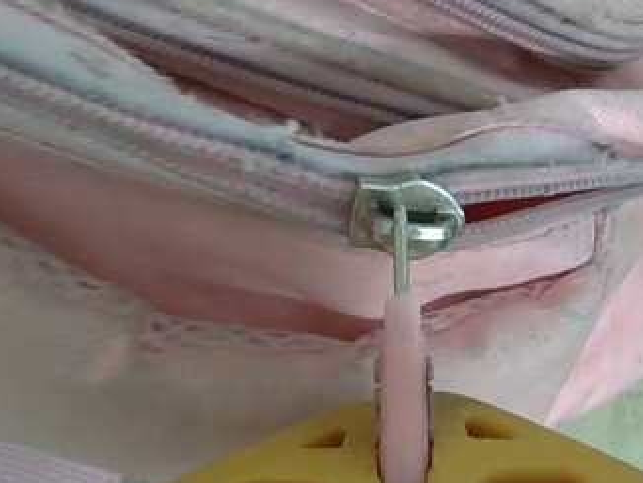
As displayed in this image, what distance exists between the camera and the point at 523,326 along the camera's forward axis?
0.129 metres

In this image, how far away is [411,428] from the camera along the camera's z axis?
0.249 ft

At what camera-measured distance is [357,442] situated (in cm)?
8.2

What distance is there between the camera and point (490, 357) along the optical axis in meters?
0.127

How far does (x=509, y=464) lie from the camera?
7.5cm

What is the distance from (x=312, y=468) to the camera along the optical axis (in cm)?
7.7

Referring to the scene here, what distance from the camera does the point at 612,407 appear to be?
0.271 meters

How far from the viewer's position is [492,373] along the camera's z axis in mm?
127
